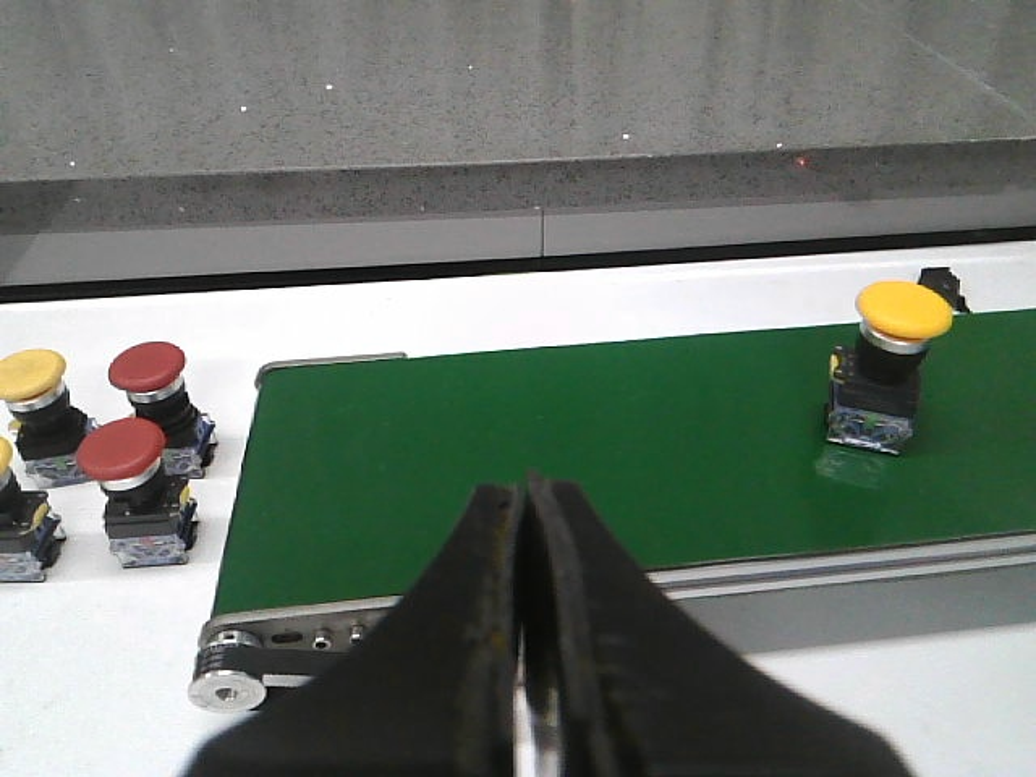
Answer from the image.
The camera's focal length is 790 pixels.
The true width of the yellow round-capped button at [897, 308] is 3.9 cm.
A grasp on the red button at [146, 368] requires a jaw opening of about 3.7 cm.
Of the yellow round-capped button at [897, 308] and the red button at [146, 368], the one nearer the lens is the yellow round-capped button.
